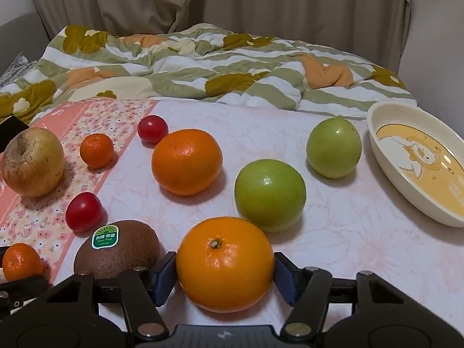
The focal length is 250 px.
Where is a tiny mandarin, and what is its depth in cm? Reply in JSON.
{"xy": [96, 150], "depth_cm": 22.0}
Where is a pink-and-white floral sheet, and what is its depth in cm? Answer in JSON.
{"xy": [337, 226], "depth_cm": 18.8}
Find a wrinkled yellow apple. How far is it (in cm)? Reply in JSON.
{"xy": [33, 161], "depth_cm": 17.7}
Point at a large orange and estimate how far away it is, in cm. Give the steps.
Pixel: (187, 161)
Edges: (161, 187), (212, 136)
Size in the image = sqrt((212 - 161)^2 + (187 - 136)^2) = 72 px
Physical size: about 5.7 cm
Depth = focal length * physical size / size in the image = 250 * 5.7 / 72 = 19.8 cm
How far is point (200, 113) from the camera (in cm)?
28.9
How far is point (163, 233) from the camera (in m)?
0.188
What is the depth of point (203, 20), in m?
1.108
